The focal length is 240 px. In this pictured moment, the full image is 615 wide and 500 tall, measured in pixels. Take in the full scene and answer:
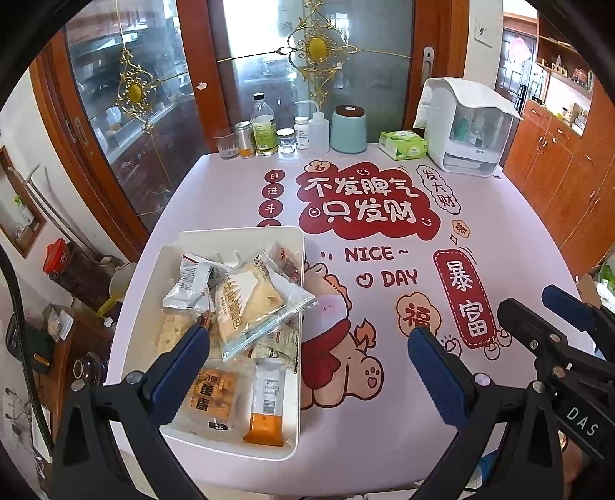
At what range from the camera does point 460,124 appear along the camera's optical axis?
18.43 inches

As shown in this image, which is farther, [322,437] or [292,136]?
[292,136]

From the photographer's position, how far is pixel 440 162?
57.9 centimetres

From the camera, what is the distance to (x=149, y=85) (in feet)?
1.659

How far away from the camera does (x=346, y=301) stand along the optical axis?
0.370 metres

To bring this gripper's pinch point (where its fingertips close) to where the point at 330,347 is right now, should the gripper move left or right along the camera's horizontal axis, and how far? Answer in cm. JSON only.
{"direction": "right", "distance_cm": 3.6}

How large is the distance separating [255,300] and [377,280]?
215mm

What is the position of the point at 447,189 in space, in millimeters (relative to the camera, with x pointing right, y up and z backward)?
(385, 193, -541)

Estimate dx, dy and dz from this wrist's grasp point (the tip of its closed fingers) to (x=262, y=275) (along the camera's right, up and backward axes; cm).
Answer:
(-5.5, 1.6, -16.6)

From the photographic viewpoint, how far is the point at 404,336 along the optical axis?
32.7cm

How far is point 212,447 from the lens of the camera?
7.36 inches

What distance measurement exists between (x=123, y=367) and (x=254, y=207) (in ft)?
1.366

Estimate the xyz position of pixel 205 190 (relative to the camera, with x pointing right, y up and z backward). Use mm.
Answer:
(-272, 188, -578)

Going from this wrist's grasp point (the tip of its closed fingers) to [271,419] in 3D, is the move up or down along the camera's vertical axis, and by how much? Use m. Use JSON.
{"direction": "down", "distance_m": 0.166}

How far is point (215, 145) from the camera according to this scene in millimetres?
701

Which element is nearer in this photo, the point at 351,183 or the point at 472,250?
the point at 472,250

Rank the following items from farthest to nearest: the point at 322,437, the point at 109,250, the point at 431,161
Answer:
the point at 109,250 → the point at 431,161 → the point at 322,437

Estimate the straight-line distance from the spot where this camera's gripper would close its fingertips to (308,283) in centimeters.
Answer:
26.3

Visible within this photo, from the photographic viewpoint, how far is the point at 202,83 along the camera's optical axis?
514 millimetres

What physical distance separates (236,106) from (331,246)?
0.566 m

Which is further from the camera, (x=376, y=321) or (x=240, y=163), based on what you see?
(x=240, y=163)

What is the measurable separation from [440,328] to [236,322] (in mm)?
310

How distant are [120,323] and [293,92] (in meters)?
0.760

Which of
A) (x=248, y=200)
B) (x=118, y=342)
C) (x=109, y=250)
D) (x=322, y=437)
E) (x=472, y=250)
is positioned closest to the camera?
(x=322, y=437)

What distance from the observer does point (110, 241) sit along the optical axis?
1013mm

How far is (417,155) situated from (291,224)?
0.471 m

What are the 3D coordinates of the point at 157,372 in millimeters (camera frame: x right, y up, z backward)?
(-53, -40, -66)
